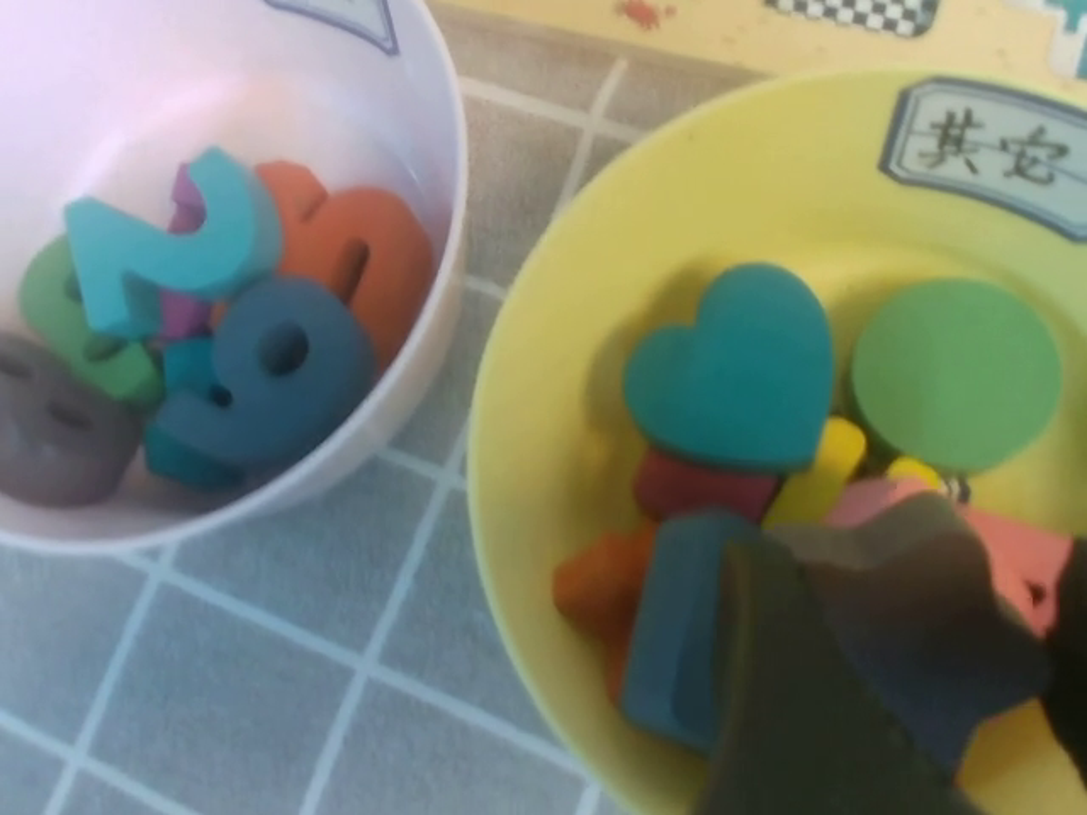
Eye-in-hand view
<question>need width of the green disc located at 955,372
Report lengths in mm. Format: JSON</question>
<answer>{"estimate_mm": 33}</answer>
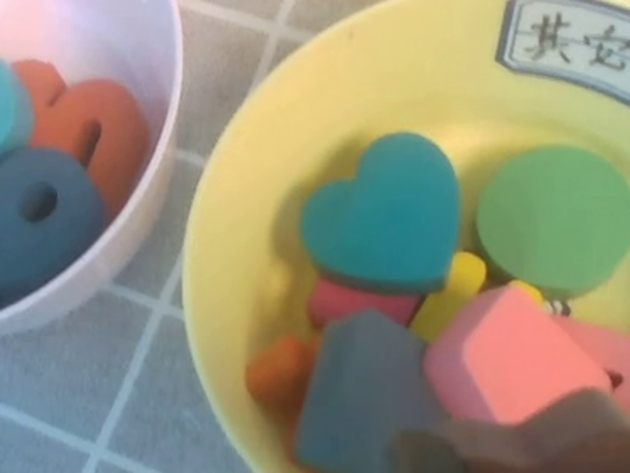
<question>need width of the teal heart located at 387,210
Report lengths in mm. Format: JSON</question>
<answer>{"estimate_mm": 33}</answer>
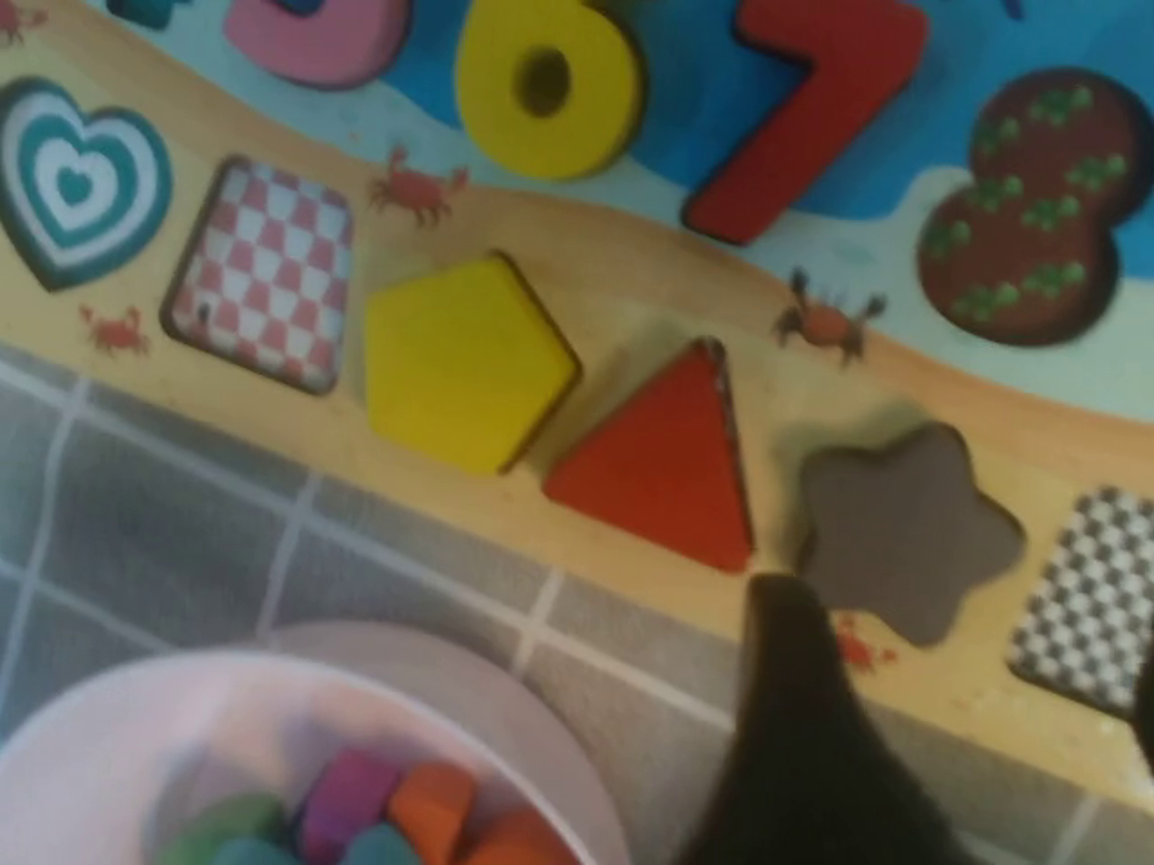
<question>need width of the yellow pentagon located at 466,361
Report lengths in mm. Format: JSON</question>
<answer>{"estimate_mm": 36}</answer>
